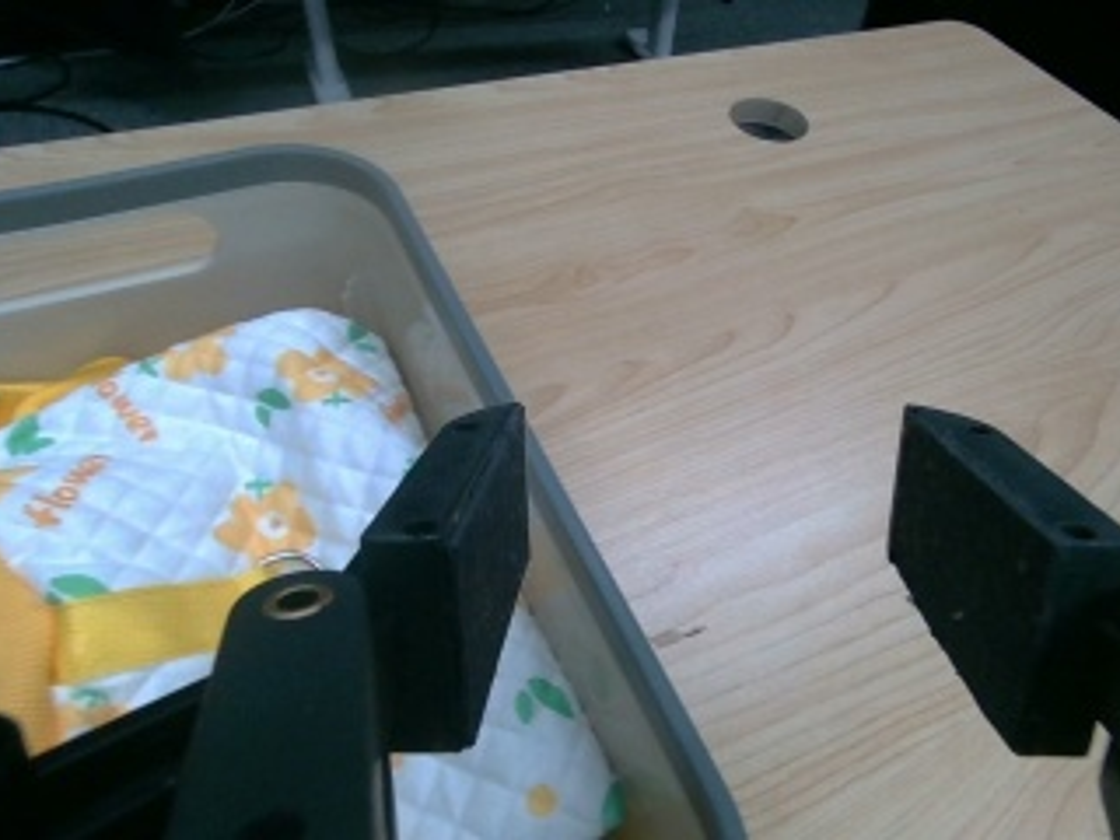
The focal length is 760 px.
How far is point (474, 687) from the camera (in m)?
0.078
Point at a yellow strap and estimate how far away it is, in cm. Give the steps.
Location: (131, 628)
Endpoints: (152, 589), (169, 661)
Span in pixels = √((169 - 152)² + (661 - 589)²) = 74 px
Actual span ≈ 1.9 cm
Depth = focal length × actual span / span in pixels = 760 × 1.9 / 74 = 19.5 cm
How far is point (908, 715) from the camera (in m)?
0.245
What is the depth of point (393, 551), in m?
0.071
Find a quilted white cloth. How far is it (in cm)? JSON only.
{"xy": [225, 456], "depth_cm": 23.2}
